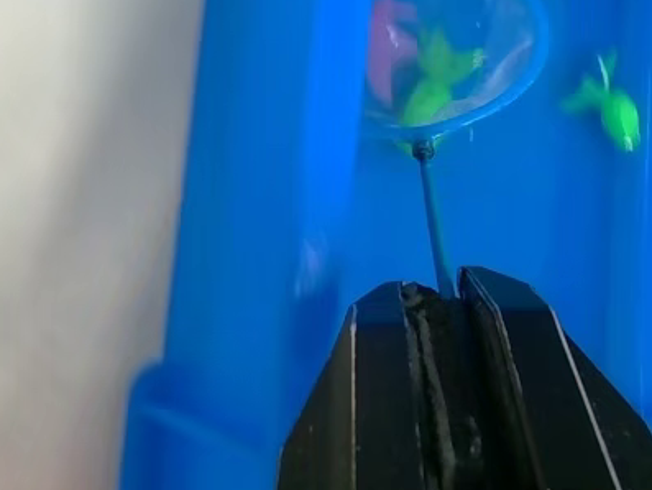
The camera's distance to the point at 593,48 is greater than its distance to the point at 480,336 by 16.6 cm.
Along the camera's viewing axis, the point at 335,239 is 10.6 cm out.
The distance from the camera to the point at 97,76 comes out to 15.1 cm.
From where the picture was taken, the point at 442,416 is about 6.4 cm away.
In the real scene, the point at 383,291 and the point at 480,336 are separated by 1.5 cm, point to point.
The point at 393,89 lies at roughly 17.9 cm from the camera.
